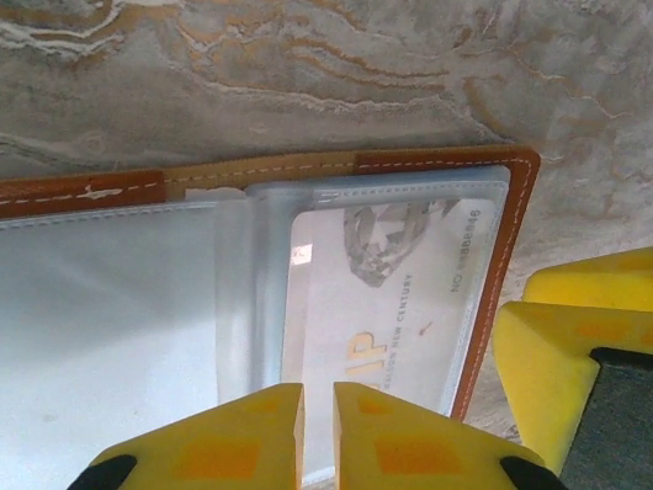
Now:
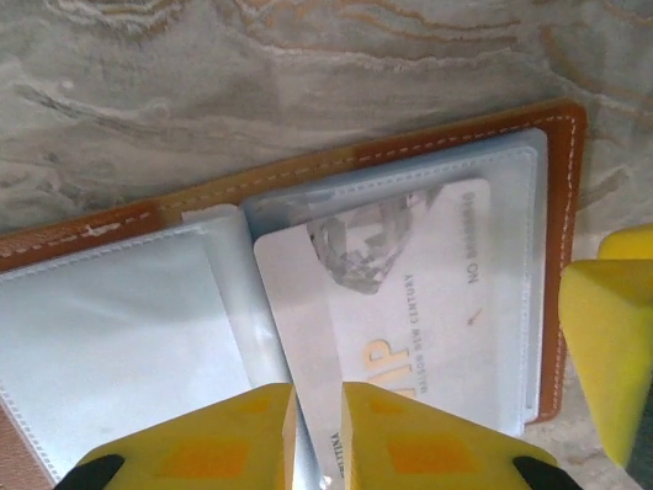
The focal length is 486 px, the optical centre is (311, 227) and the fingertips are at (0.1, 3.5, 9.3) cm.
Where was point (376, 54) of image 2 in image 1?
[319, 96]
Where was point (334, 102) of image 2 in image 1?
[276, 140]
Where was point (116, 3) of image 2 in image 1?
[49, 27]
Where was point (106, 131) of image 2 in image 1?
[31, 163]
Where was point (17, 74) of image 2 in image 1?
out of view
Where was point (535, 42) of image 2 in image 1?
[459, 91]
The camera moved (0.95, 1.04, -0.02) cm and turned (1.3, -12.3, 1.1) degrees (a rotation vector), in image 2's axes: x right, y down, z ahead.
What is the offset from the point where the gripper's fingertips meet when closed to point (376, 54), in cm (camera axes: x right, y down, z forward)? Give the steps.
Same point in image 1: (319, 96)
Lens distortion: small
With the camera's turn undone = (319, 96) rotated by (-1.3, 12.3, -1.1) degrees = (423, 103)
Parallax in y = 103 - 54 = 49 px
Pixels from centre = 103 - 227 = -124 px
Depth = (focal length * move down - pixels from centre * move ahead) / parallax = (486 * 1.04 - (-124) * (-0.02)) / 49 = (505.44 - 2.48) / 49 = 502.96 / 49 = 10.3 cm
Right of the camera = (x - centre x) * depth / focal length = (376 - 311) * 10.3 / 486 = 1.4 cm
Down from the camera = (y - centre y) * depth / focal length = (54 - 227) * 10.3 / 486 = -3.7 cm
From the fingertips = (right, down, depth) - fingertips = (1.4, -3.7, 10.3) - (0.1, 3.5, 9.3) = (1.3, -7.2, 1.0) cm
Would the fingertips close on that exact spot? no
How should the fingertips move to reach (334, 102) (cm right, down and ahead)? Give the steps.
Same point in image 1: (276, 140)
Lens distortion: small
With the camera's turn undone = (276, 140) rotated by (-1.3, 12.3, -1.1) degrees = (379, 150)
Parallax in y = 150 - 102 = 48 px
Pixels from centre = 150 - 227 = -77 px
Depth = (focal length * move down - pixels from centre * move ahead) / parallax = (486 * 1.04 - (-77) * (-0.02)) / 48 = (505.44 - 1.54) / 48 = 503.9 / 48 = 10.5 cm
Right of the camera = (x - centre x) * depth / focal length = (334 - 311) * 10.5 / 486 = 0.5 cm
Down from the camera = (y - centre y) * depth / focal length = (102 - 227) * 10.5 / 486 = -2.7 cm
From the fingertips = (right, down, depth) - fingertips = (0.5, -2.7, 10.5) - (0.1, 3.5, 9.3) = (0.4, -6.2, 1.2) cm
Would the fingertips close on that exact spot? no
